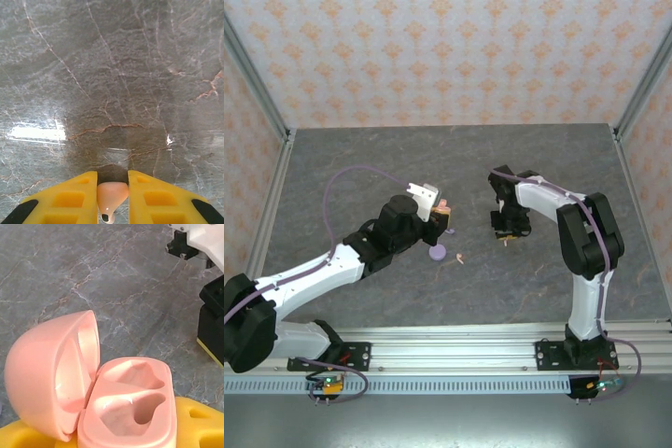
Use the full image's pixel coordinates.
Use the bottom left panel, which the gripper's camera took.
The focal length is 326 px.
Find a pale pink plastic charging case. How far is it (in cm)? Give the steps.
Location: (129, 428)
Edge pixels: (10, 402), (174, 402)
Size in pixels = 174 − 10 = 164 px
Actual size ≈ 3.5 cm
Distance = focal length × actual size ÷ size in pixels = 326 × 3.5 ÷ 164 = 7.0 cm
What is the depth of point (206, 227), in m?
0.272
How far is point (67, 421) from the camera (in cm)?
6.5
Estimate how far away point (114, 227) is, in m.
0.397
